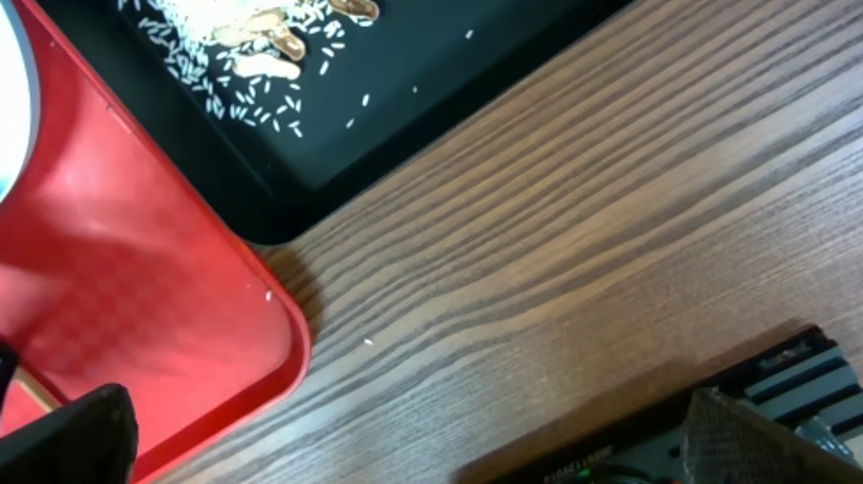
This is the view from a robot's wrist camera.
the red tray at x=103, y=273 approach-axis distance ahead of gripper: 21.9 centimeters
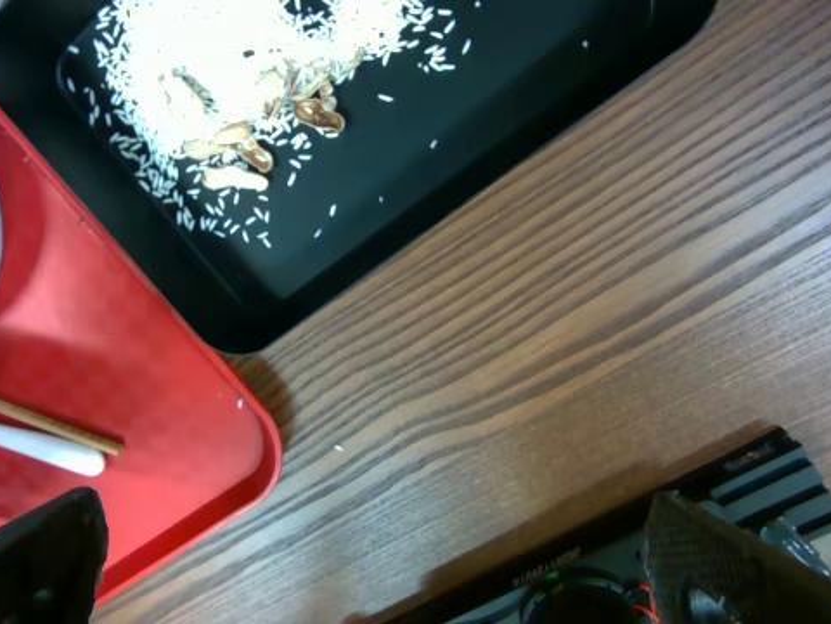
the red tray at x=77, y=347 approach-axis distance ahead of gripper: 22.1 centimeters
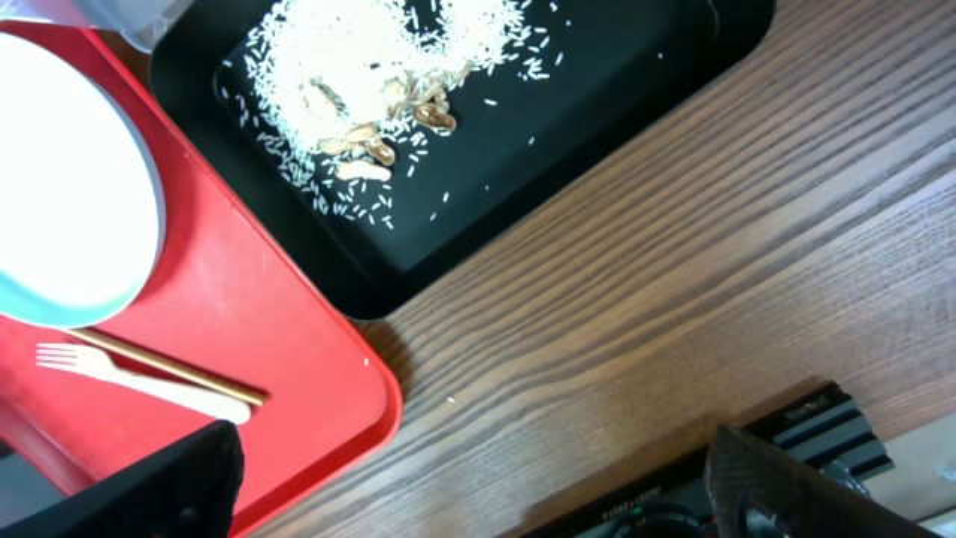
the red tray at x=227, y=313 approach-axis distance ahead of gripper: 22.1 centimeters
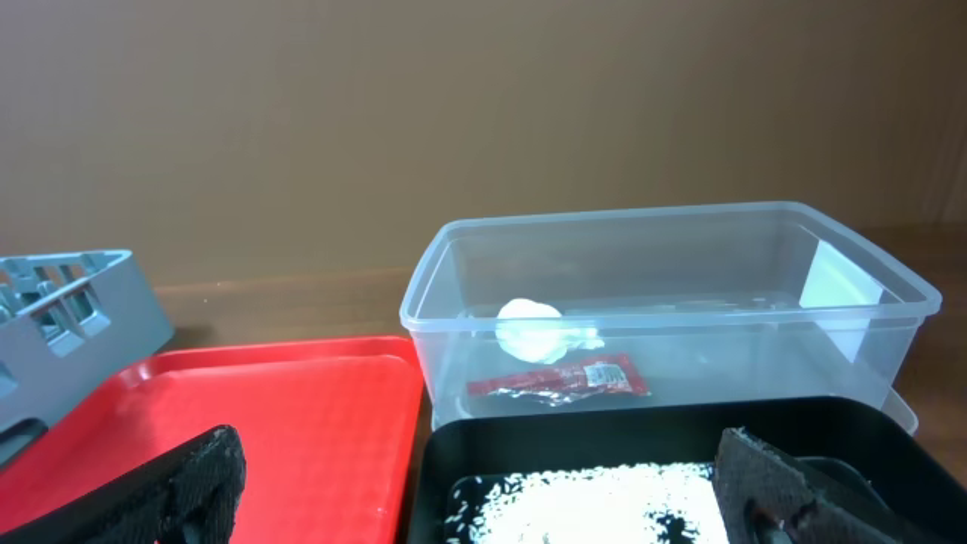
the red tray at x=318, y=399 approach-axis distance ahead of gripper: 25.5 centimeters
